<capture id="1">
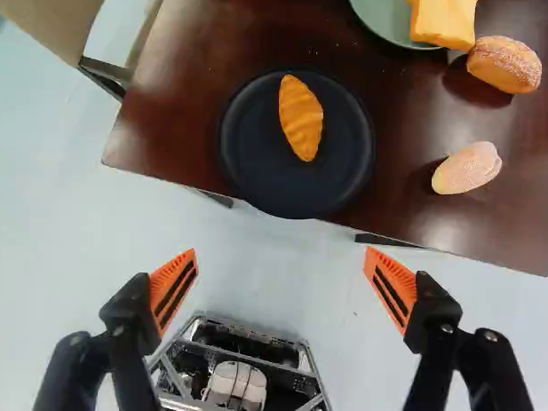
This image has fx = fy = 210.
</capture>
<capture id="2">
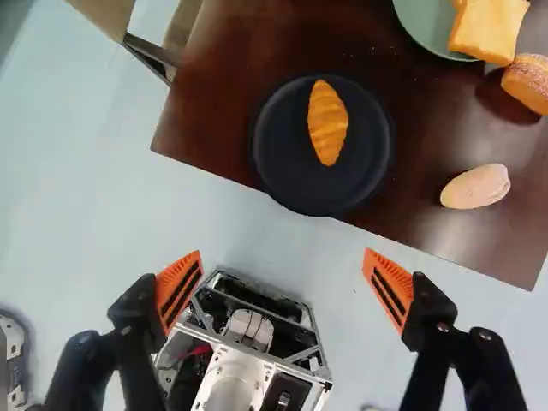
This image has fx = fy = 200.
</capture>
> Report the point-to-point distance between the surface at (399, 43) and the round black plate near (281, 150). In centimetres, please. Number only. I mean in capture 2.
28.6
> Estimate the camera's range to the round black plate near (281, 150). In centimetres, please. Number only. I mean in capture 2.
36.7
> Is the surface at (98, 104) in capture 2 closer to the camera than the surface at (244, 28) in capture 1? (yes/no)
No
